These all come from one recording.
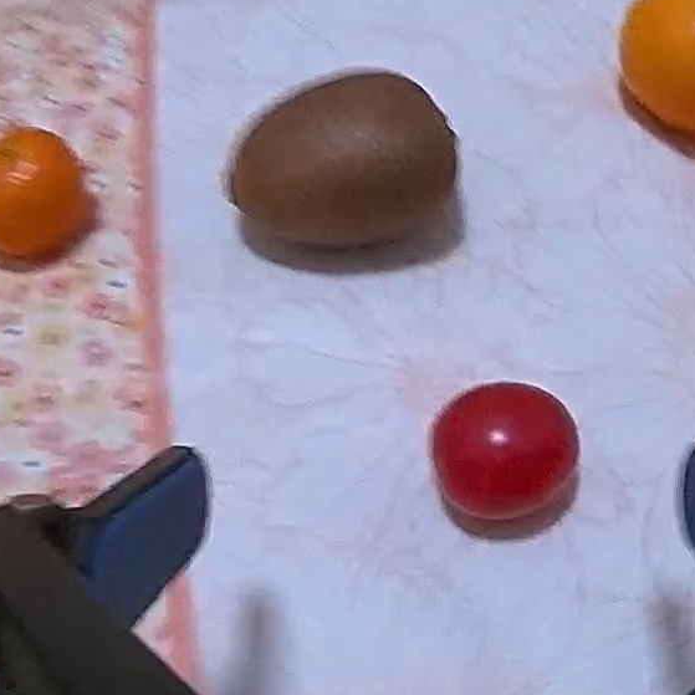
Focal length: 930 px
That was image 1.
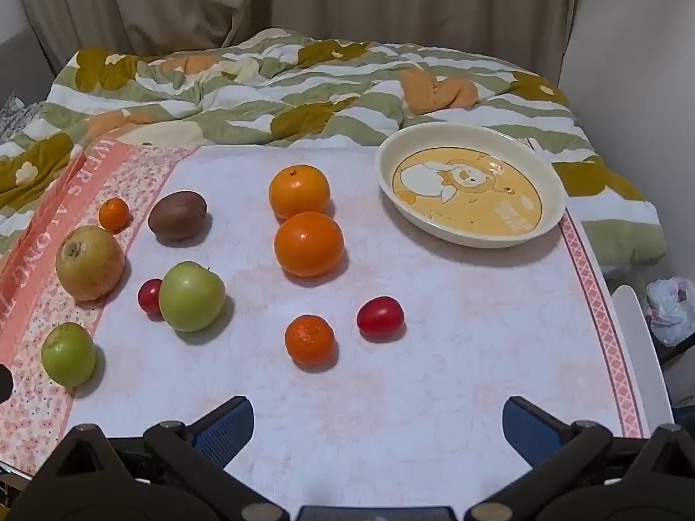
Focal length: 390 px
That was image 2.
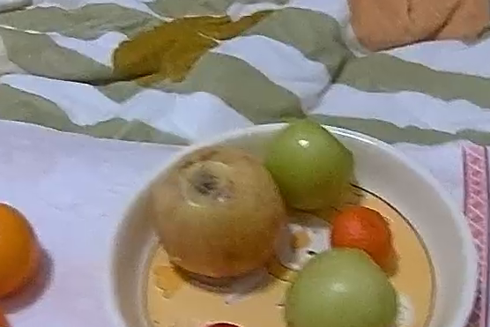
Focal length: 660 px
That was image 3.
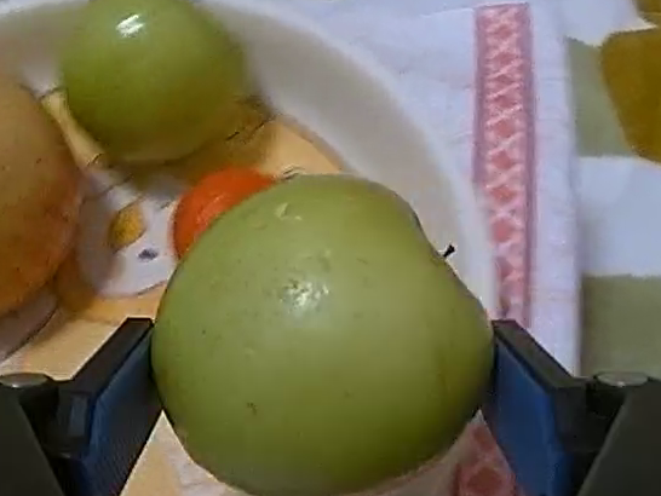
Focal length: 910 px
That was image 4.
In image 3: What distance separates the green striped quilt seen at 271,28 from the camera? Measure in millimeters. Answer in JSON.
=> {"answer_mm": 825}
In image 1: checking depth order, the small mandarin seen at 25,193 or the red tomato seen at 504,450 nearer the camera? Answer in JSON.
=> {"answer": "red tomato"}
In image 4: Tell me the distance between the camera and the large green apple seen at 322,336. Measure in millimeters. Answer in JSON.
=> {"answer_mm": 115}
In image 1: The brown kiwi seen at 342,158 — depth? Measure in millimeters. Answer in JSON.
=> {"answer_mm": 241}
